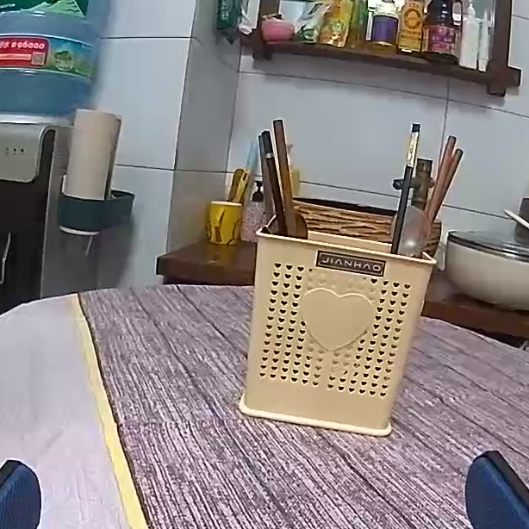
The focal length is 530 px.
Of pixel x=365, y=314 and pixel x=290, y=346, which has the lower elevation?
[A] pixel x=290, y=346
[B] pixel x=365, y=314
[A]
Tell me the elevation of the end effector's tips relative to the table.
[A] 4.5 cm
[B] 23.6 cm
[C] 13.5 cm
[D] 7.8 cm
[C]
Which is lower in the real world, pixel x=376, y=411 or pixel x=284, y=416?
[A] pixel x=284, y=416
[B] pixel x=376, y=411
[A]
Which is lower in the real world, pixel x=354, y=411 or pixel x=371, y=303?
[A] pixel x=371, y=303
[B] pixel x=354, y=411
[B]
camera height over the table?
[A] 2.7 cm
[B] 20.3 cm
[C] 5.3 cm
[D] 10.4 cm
[B]
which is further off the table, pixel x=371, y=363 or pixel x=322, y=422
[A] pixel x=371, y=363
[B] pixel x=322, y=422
[A]
